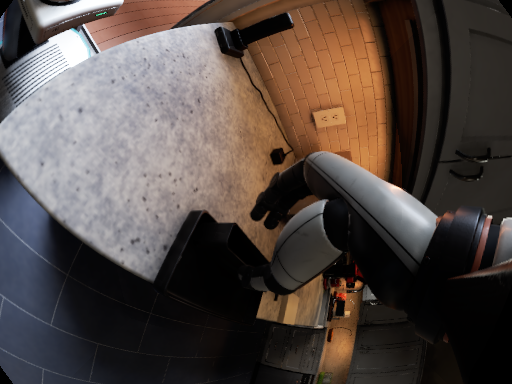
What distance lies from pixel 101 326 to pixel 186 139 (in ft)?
3.915

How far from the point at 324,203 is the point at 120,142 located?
216 millimetres

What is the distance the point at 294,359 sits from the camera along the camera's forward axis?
172.2 cm

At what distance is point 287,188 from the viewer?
0.208 metres

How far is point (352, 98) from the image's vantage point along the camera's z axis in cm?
53.8

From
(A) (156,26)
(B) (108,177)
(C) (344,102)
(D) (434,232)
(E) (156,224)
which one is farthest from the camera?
(A) (156,26)

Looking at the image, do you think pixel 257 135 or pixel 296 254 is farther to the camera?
pixel 257 135

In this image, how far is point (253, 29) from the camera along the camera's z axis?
0.335 meters

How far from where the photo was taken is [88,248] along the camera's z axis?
0.674 m

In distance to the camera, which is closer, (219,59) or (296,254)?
(296,254)

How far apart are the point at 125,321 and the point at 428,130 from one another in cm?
156.7

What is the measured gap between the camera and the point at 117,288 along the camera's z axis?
2.539ft

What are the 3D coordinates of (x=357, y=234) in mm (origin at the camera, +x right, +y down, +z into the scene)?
(50, 21, 80)

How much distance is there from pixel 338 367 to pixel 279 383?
0.980m

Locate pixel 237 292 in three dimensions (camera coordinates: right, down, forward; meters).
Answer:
(-0.037, 0.200, 0.334)

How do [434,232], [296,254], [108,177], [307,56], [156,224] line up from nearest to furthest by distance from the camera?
[434,232] → [296,254] → [108,177] → [156,224] → [307,56]

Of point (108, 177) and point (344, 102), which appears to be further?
point (344, 102)

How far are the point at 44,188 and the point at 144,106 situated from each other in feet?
0.525

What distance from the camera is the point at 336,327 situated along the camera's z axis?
87.90 inches

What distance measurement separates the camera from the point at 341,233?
9.1cm

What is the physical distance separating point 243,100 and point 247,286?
1.406 ft

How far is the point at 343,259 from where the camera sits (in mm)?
738

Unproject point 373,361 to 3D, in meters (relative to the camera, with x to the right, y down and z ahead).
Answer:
(1.598, 2.305, 1.408)
